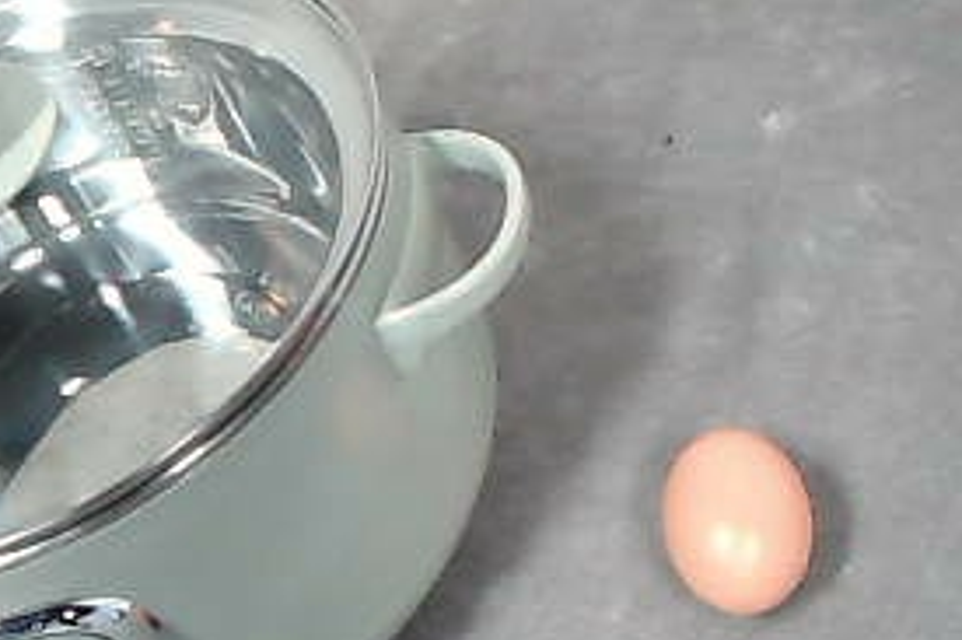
Question: For a 20mm opening, is the egg narrow enough? Return a boolean.
Answer: false

Question: Distance, the pot @ (330, 487) to the egg @ (743, 515)? Answer in a sentence.
Answer: The distance from the pot to the egg is 118mm.

